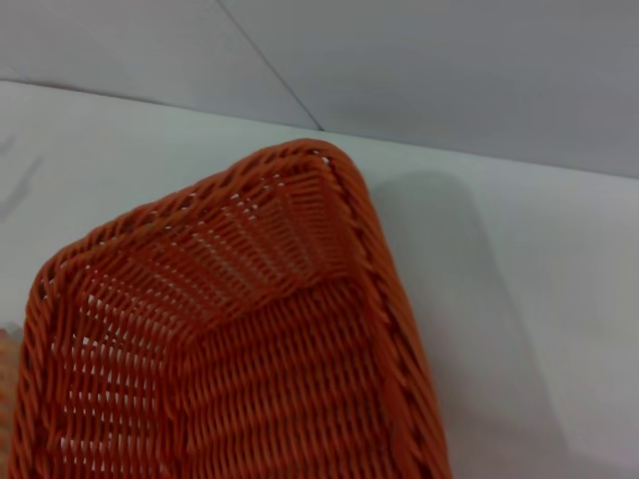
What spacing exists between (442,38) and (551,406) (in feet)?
0.595

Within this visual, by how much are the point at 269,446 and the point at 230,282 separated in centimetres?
10.3

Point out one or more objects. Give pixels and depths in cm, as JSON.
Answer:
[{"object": "basket", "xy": [280, 380], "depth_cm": 36.1}]

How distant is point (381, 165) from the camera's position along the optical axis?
40.2cm

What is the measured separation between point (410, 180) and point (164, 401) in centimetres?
21.0

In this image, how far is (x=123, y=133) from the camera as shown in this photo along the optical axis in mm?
558

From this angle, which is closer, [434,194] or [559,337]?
[559,337]

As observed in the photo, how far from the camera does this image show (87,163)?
56.1cm

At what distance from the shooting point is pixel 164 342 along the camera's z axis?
0.397 meters

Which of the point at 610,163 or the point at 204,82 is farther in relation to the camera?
the point at 204,82

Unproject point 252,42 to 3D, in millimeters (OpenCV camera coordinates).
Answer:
(-44, -117, 358)

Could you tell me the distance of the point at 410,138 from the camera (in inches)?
15.26

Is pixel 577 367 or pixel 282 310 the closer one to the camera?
pixel 577 367

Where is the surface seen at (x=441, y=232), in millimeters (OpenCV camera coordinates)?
(69, -5, 361)

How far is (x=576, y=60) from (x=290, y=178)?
5.73 inches

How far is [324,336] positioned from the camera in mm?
362

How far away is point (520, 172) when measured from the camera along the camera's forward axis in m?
0.355

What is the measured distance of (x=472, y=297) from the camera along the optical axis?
335 mm
